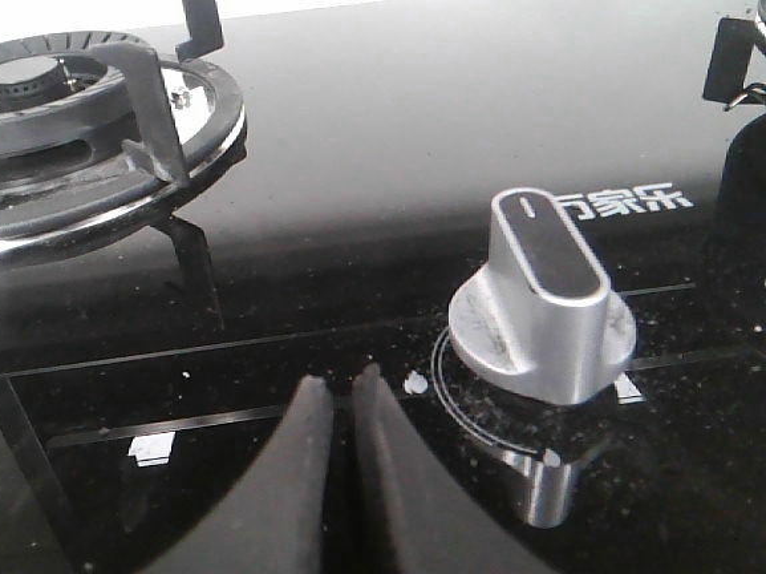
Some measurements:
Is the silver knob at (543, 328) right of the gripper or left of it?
Should be right.
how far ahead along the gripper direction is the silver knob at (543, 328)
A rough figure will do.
About 0.03m.
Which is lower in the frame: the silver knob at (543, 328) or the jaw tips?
The jaw tips are lower in the frame.
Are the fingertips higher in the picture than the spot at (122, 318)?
No.
